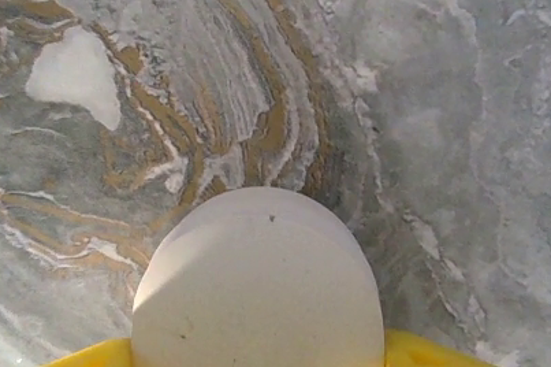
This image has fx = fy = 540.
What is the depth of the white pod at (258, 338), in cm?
8.1
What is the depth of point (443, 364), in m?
0.078
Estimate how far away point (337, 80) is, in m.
0.101
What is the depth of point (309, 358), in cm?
7.9
